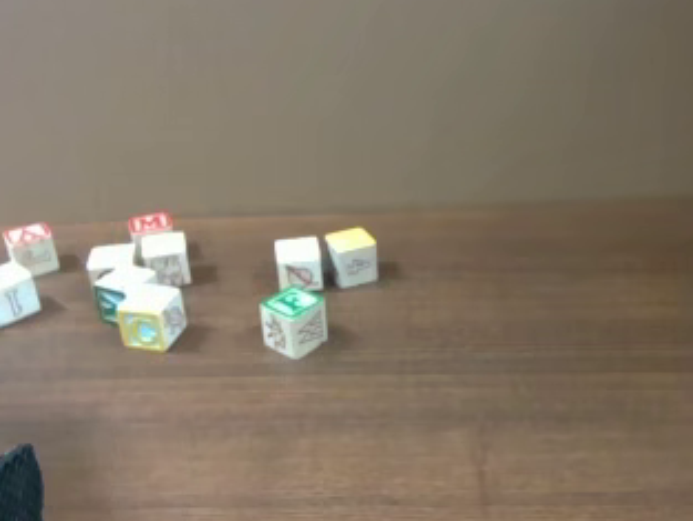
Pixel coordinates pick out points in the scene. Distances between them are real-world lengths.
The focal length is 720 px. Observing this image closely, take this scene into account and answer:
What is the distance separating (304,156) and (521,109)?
0.19 m

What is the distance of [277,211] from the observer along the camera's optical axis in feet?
2.11

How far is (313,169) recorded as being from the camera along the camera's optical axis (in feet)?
2.05

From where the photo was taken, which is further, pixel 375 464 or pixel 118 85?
pixel 118 85

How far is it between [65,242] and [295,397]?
296 millimetres

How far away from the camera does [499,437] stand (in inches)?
14.68

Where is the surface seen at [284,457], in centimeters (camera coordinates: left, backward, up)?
(3.1, -37.0, -9.9)

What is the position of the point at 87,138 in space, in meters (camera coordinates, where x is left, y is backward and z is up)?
(0.218, -0.615, 0.103)

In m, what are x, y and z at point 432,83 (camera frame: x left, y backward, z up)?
(-0.072, -0.586, 0.147)

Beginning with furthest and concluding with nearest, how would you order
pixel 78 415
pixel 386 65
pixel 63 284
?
pixel 386 65 → pixel 63 284 → pixel 78 415

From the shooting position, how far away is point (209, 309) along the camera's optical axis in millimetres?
502

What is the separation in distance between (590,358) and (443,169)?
0.25m

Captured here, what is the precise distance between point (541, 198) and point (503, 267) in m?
0.13

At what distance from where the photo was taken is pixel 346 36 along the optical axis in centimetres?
57.0

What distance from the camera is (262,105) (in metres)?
0.60

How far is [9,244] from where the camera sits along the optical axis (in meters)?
0.55

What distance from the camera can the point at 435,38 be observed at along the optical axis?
56.9 centimetres

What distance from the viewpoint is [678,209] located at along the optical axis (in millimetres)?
605

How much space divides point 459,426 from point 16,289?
0.31 meters

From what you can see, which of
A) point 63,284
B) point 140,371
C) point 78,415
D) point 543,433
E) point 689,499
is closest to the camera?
point 689,499

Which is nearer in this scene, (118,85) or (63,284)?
(63,284)

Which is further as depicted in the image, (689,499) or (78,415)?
(78,415)

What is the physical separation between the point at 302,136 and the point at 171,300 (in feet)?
0.70
